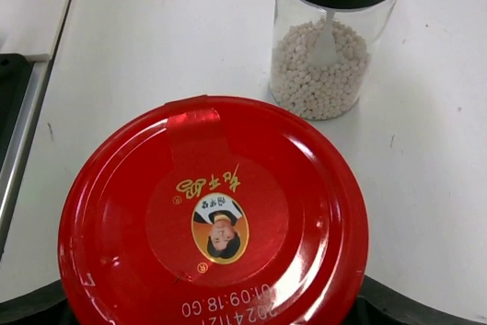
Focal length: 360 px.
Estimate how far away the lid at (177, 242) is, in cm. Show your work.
Physical size ≈ 6.5 cm
Endpoints: (59, 242), (367, 242)
Size in the image = 367 - 59 = 308 px
Depth = focal length × physical size / size in the image = 360 × 6.5 / 308 = 7.6 cm
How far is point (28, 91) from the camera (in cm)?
26.5
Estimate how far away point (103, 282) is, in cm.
7.2
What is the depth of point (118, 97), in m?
0.264
